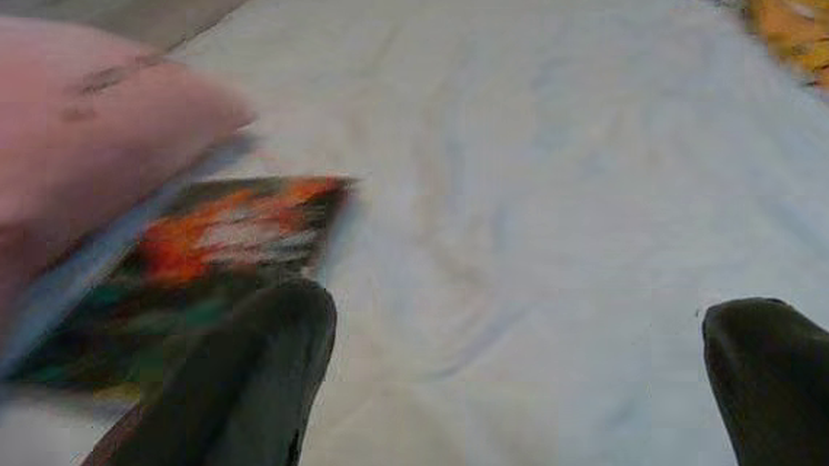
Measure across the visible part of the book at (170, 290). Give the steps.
Real span ≈ 21.6 cm
Endpoints: (41, 389), (320, 178)
Span in pixels = √((320 - 41)² + (389 - 178)²) = 350 px
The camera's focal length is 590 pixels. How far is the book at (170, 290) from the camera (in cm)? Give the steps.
Distance from the camera = focal length × real span / span in pixels = 590 × 21.6 / 350 = 36.4 cm
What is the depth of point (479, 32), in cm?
79.2
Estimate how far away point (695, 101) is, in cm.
56.1
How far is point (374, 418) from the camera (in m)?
0.305
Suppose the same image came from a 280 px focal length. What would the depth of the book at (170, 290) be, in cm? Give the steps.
Distance from the camera = focal length × real span / span in pixels = 280 × 21.6 / 350 = 17.3 cm
